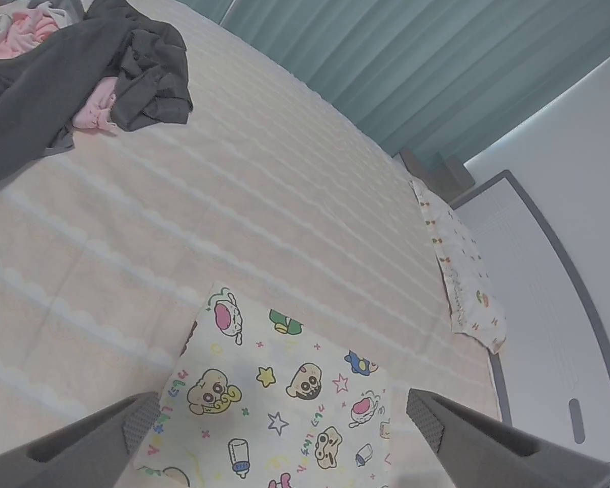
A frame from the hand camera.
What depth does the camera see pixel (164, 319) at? 25 cm
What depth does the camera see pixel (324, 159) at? 73 cm
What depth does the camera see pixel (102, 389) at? 17 cm
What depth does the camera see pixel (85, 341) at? 18 cm
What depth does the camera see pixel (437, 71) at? 124 cm
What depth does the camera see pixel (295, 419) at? 25 cm
